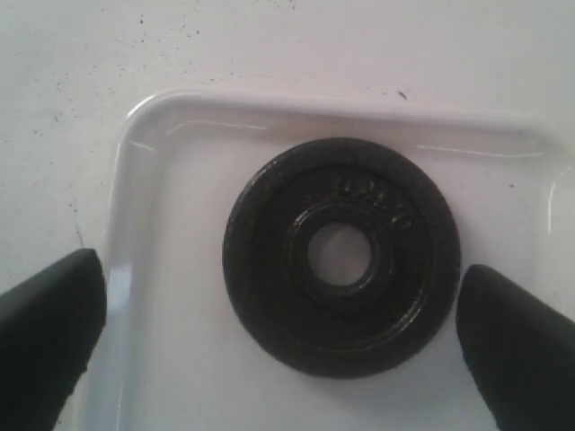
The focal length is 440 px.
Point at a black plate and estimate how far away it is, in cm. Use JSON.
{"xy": [261, 270], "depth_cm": 16.3}
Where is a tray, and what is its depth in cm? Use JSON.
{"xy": [175, 382], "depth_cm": 17.2}
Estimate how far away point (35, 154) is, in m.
0.185
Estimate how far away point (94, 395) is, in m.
0.171
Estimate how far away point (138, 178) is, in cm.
18.1
